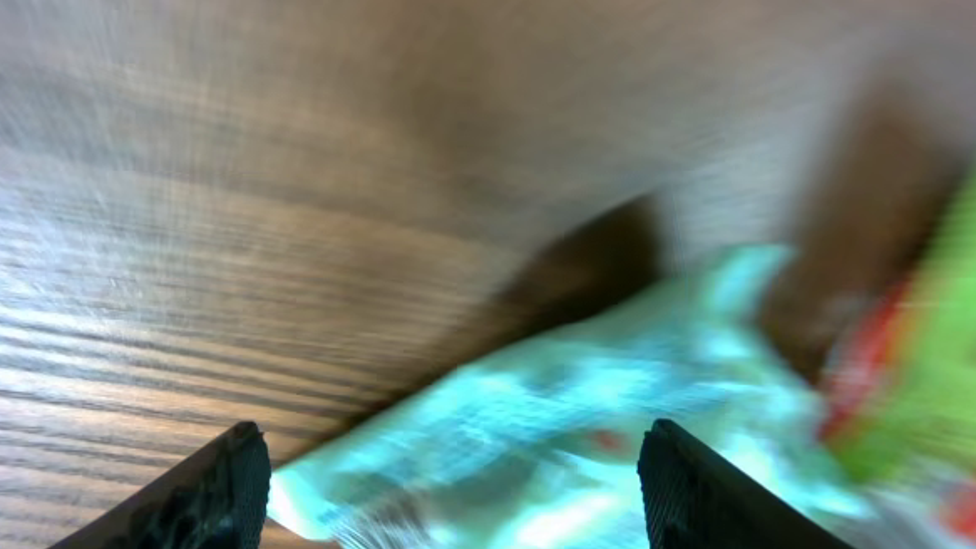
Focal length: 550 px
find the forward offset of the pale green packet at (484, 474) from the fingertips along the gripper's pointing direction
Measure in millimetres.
Estimated 24 millimeters.
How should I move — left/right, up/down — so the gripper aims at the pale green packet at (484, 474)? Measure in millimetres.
Jog 7 millimeters to the right and 32 millimeters down.
